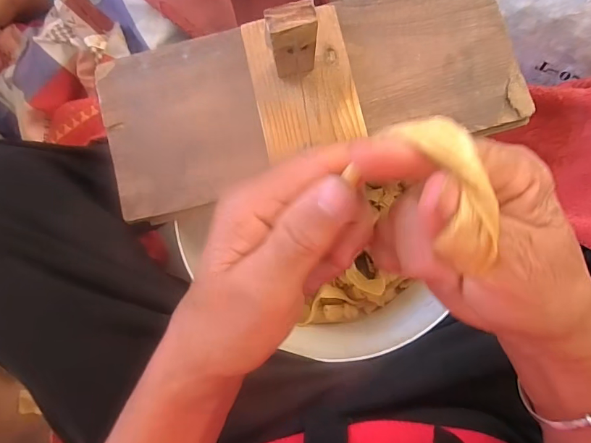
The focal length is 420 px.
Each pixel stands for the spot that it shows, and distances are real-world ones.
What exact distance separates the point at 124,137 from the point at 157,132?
0.101ft

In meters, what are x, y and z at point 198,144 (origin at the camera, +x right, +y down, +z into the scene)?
(-0.090, -0.072, 0.393)

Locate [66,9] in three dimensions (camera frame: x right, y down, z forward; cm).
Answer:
(-33.2, -31.0, 61.4)

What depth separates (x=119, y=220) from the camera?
1.204 feet

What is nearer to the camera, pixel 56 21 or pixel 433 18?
pixel 433 18

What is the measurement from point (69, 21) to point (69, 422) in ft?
1.772

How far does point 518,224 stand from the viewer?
158 mm

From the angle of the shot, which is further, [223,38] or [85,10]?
[85,10]

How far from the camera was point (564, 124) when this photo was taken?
427 millimetres

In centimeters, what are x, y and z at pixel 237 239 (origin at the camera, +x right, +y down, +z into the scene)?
(-2.3, 0.7, 17.3)

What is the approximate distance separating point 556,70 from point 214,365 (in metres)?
0.582

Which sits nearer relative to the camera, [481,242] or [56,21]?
[481,242]

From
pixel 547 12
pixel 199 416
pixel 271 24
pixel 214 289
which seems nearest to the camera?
pixel 214 289

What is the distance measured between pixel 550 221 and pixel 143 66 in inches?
14.74

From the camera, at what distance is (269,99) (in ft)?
1.224

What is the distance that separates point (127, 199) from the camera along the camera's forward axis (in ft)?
1.271

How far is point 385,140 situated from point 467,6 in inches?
13.01

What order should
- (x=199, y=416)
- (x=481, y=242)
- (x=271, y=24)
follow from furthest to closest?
(x=271, y=24), (x=199, y=416), (x=481, y=242)

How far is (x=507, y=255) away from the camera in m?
0.150

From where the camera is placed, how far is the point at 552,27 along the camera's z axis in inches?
19.46

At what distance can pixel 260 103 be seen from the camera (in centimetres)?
37.3

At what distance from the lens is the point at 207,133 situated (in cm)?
39.3

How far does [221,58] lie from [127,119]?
0.345 ft
